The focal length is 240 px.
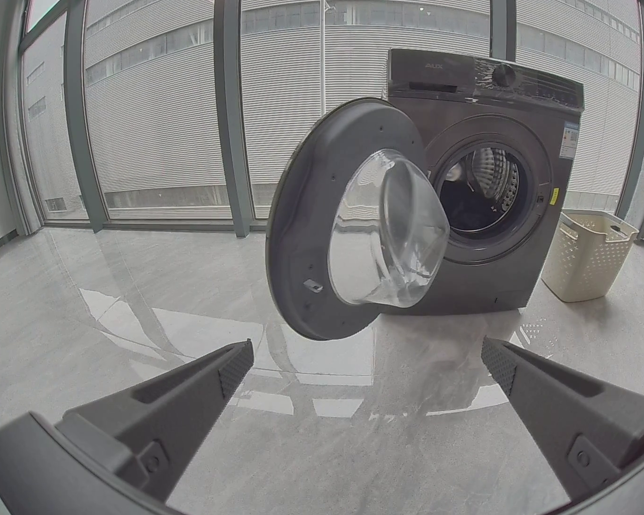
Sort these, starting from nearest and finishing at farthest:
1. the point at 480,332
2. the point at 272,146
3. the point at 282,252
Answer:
the point at 282,252
the point at 480,332
the point at 272,146

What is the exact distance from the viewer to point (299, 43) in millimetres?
984

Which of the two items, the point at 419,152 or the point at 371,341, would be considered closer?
the point at 419,152

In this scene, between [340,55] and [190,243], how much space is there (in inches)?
54.71

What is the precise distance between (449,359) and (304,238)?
25.69 inches

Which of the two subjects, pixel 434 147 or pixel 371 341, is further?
pixel 371 341

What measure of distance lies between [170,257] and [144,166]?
2.497 ft

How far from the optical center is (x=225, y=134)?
3.831 feet

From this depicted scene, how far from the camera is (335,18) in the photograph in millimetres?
882

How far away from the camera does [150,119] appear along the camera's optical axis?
4.288 ft

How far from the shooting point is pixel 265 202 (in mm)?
1522

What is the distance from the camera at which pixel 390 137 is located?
0.355 meters

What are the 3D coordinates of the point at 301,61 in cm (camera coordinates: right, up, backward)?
(-14.6, 101.7, -103.7)

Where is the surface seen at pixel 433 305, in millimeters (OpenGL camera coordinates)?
(385, -180, -801)

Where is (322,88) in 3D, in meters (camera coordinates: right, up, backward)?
(-0.024, 0.885, -1.103)

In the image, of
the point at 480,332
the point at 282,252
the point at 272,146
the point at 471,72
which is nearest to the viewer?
the point at 282,252

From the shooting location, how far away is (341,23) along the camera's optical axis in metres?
0.894

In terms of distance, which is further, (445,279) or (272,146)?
(272,146)

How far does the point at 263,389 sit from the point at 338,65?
1.429 metres

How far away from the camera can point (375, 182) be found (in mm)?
342

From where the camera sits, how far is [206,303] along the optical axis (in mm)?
995

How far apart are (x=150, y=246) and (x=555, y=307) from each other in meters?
2.220

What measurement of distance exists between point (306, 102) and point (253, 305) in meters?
1.051
